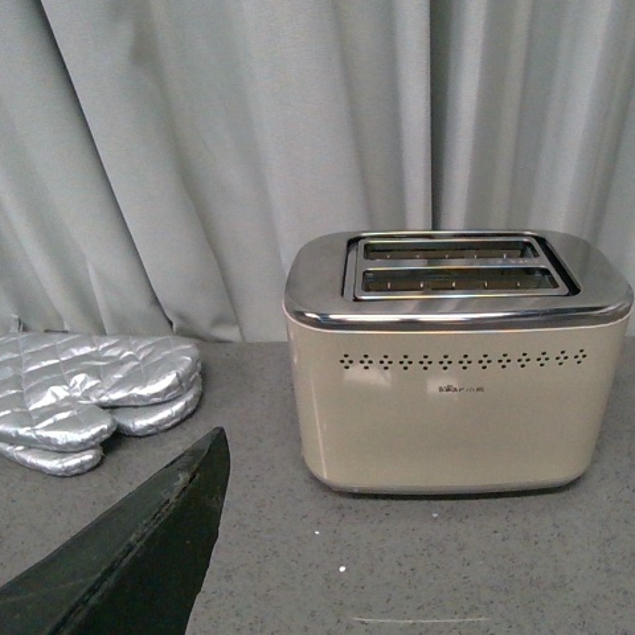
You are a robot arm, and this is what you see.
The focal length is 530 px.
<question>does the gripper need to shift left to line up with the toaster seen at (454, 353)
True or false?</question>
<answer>False</answer>
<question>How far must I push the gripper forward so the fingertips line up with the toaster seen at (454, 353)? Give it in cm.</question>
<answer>21.7</answer>
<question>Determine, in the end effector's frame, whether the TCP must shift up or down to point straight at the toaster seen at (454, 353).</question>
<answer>down</answer>
